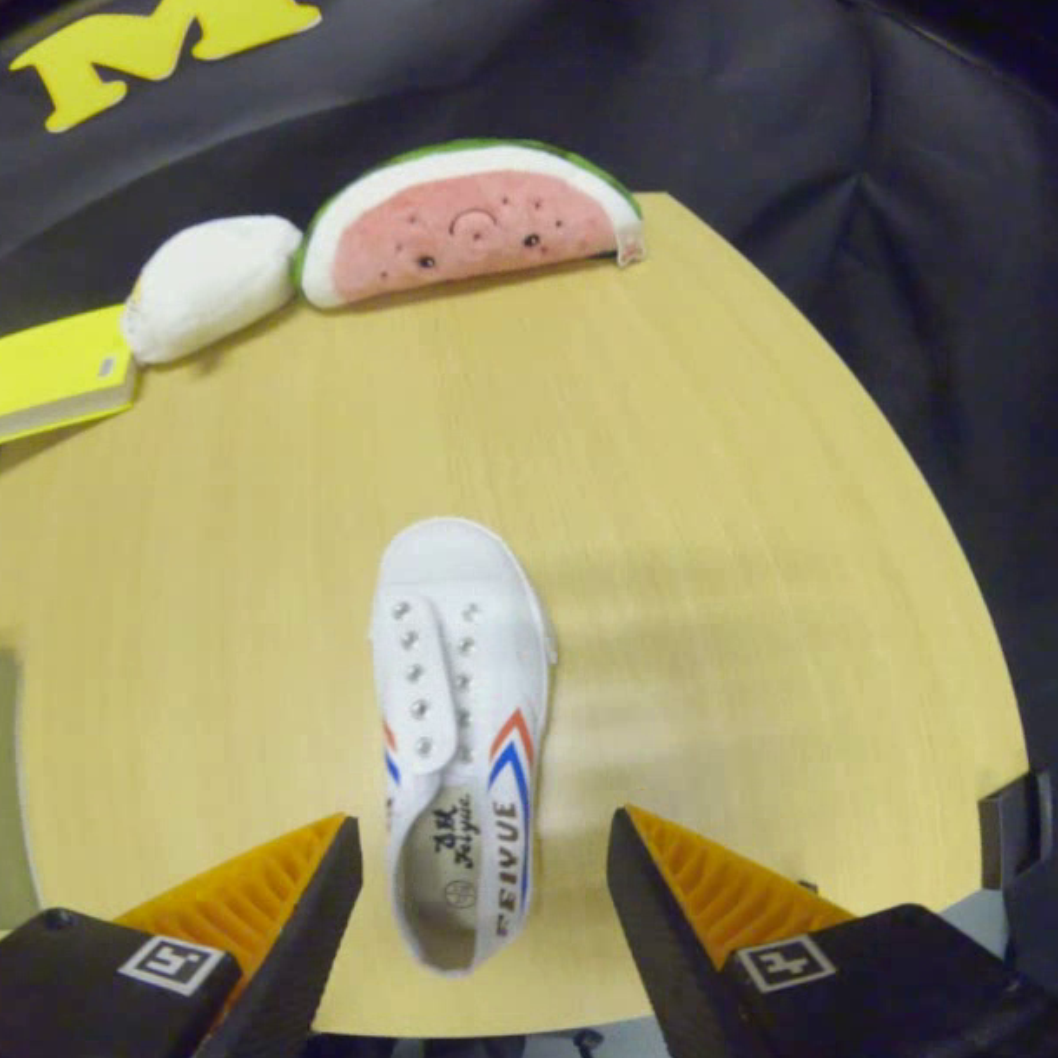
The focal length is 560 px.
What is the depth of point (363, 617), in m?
0.267
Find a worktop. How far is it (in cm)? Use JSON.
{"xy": [753, 530], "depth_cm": 24.7}
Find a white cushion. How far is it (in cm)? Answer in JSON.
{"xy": [211, 287], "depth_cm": 34.0}
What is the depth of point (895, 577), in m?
0.220
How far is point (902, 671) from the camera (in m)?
0.202
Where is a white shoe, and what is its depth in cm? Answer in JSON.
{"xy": [461, 721], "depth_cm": 21.2}
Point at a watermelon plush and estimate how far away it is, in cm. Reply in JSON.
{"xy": [475, 221], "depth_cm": 31.6}
